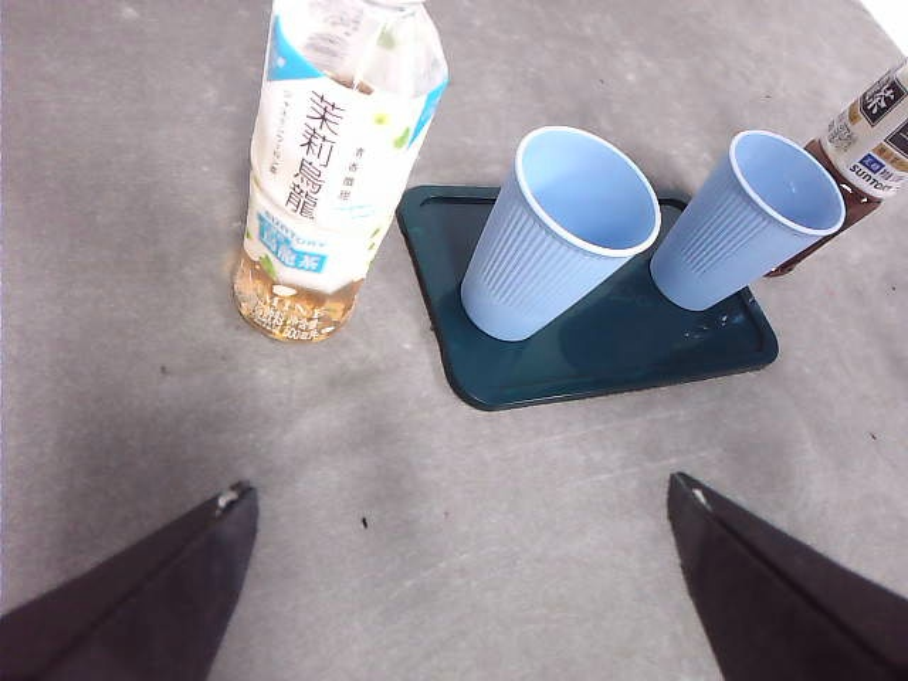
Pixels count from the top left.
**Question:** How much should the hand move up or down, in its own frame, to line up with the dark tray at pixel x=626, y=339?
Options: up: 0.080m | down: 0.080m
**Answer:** down: 0.080m

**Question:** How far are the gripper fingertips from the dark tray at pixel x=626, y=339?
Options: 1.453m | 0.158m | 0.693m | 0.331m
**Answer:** 0.331m

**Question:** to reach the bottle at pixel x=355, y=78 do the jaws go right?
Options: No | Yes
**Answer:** No

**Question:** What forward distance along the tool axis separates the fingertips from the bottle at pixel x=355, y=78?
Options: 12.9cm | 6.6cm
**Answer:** 12.9cm

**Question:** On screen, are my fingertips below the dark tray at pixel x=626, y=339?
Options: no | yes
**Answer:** yes

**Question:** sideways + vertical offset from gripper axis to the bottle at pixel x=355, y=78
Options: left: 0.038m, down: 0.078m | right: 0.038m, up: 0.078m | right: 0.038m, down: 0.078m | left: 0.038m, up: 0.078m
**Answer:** left: 0.038m, up: 0.078m

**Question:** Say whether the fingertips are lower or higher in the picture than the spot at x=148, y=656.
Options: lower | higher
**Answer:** higher

